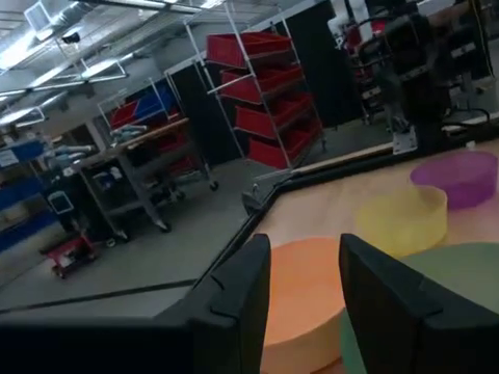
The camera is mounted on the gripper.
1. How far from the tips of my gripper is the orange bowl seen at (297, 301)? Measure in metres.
Around 0.316 metres, I'd say.
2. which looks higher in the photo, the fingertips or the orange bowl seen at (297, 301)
In the photo, the fingertips appear higher than the orange bowl seen at (297, 301).
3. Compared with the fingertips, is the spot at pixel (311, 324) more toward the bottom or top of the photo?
The spot at pixel (311, 324) is nearer the bottom of the photo than the fingertips.
